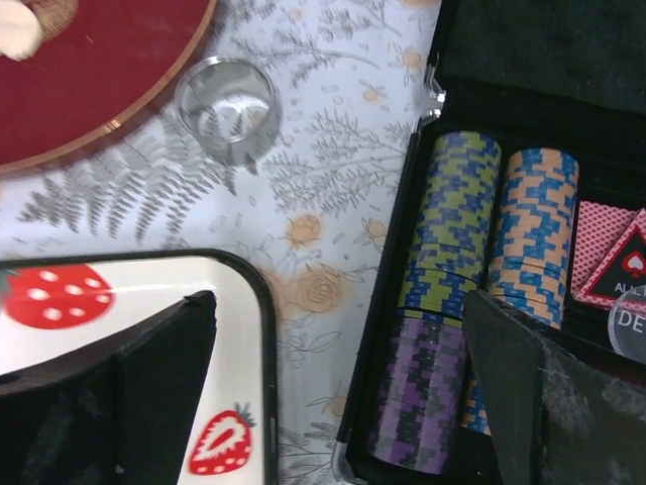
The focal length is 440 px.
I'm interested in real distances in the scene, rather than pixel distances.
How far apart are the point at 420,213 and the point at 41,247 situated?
0.235 m

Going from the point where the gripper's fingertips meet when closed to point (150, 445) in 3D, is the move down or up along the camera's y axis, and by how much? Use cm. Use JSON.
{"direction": "down", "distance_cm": 2.7}

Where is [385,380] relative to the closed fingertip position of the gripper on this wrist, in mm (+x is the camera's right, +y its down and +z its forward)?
(25, 46, 59)

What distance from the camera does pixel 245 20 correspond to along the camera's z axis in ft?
1.070

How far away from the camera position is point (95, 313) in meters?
0.263

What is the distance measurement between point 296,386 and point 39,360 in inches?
5.89

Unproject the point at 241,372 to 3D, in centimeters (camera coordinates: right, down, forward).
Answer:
(-4.6, 7.4, 24.9)

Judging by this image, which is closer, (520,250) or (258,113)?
(520,250)

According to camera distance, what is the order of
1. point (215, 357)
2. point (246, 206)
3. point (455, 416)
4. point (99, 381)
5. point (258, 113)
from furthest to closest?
point (258, 113), point (246, 206), point (215, 357), point (455, 416), point (99, 381)

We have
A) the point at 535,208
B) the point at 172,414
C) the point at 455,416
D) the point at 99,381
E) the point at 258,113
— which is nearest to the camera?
the point at 99,381

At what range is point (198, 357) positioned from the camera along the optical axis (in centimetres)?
13.4

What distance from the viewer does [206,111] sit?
30.4cm

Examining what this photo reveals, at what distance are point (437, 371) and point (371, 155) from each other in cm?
14.8

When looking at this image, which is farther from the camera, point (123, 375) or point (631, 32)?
point (631, 32)

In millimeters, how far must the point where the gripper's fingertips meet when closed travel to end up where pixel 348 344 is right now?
110

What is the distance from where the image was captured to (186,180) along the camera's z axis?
0.950 feet

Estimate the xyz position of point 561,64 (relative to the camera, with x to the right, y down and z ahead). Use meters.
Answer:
(0.130, -0.097, 0.231)

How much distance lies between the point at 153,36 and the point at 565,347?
336 mm

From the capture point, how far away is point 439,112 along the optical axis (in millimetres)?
250

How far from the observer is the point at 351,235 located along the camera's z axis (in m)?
0.272

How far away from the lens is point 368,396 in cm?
21.5

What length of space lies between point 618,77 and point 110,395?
27.2 centimetres

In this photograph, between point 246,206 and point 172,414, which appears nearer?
point 172,414

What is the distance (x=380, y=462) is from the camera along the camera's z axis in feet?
0.644

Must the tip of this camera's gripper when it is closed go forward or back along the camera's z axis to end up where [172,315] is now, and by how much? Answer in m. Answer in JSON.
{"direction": "back", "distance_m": 0.028}

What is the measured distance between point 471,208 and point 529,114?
0.070 meters

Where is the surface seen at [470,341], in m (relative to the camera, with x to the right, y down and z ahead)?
(0.048, 0.032, 0.140)
